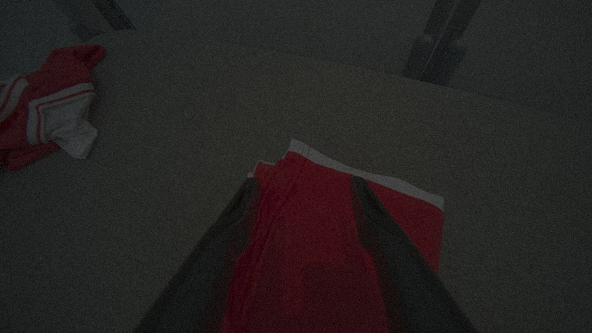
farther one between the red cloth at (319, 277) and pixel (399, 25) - Pixel (399, 25).
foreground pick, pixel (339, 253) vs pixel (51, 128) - Pixel (339, 253).
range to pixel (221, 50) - 34.9 cm.
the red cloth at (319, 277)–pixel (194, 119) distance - 22.7 cm.
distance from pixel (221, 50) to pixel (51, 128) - 23.8 cm.
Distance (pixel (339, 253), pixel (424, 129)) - 17.0 cm.
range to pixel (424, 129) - 24.9 cm.
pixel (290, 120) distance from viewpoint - 26.4 cm.
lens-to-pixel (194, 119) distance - 27.7 cm.
